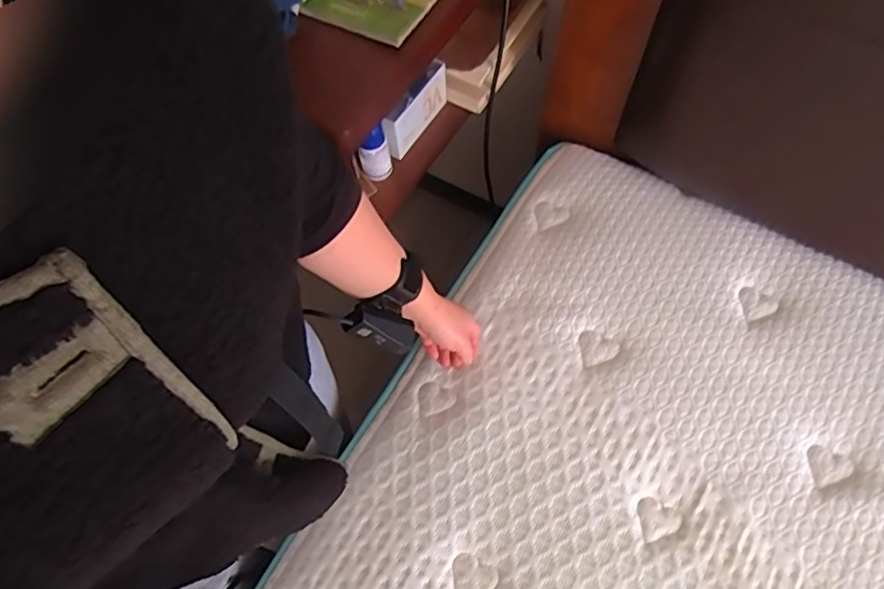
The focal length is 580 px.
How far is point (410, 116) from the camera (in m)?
0.791
